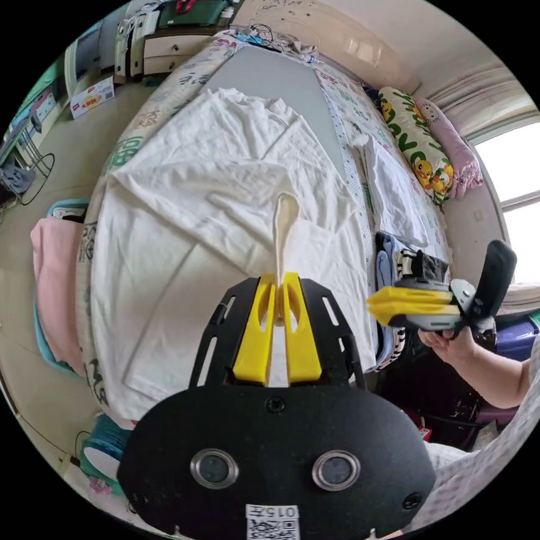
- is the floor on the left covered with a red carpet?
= no, it's bare pale flooring
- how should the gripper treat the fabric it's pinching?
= grip firmly, lift slowly, avoid snagging
- From the camera, how far is the point at [229, 196] (centimetres)? Number only.
= 26.5
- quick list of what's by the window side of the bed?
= rolled patterned bedding, pink bundle, folded clothes, curtain
- Estimate the true distance between the point at [229, 196] and the spot at pixel [397, 349]. I need it in centimetres. Number only.
= 52.9
